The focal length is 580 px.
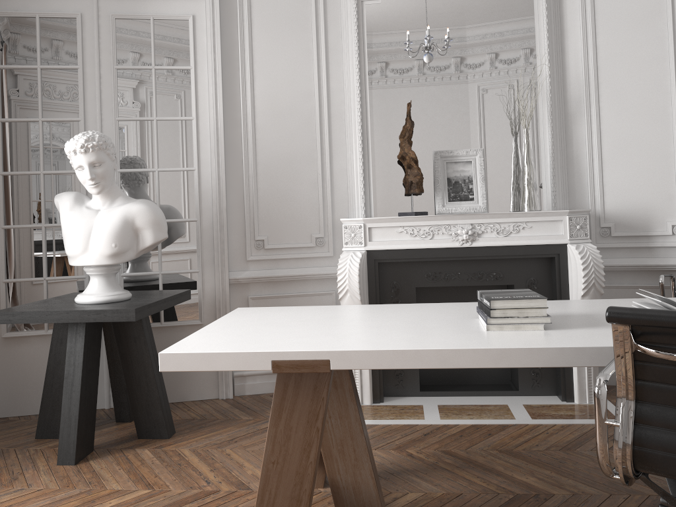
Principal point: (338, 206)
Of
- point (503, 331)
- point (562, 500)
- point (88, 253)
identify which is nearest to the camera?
point (503, 331)

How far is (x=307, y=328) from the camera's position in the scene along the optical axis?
6.98 ft

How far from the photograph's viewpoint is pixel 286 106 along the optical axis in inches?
157

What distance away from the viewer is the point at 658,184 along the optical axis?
3689 mm

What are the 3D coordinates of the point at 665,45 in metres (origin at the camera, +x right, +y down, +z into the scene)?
(2.07, -1.01, 3.68)

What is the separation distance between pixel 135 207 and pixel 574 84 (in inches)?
113

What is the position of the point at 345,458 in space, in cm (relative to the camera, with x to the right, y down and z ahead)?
(3, 93, 214)

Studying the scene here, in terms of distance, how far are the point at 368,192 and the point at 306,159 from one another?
0.48 metres

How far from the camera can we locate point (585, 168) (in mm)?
3848

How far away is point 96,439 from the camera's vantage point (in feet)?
10.3

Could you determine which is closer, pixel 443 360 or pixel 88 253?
pixel 443 360

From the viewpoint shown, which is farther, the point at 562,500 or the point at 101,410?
the point at 101,410

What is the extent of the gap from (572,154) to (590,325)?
2.17 m

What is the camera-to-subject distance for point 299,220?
398cm

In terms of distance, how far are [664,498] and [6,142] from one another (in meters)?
3.78

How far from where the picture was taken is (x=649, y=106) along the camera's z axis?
3.71 meters

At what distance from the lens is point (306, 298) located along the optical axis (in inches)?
156

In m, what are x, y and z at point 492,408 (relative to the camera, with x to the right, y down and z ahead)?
(0.90, 1.18, 3.40)

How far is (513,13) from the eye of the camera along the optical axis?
12.8 ft

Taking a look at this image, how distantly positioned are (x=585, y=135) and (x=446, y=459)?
2.29m

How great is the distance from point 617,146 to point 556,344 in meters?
2.50

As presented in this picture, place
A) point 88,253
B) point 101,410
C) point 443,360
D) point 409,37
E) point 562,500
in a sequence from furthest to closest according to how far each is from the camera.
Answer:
point 409,37 → point 101,410 → point 88,253 → point 562,500 → point 443,360

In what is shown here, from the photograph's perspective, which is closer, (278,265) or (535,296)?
(535,296)
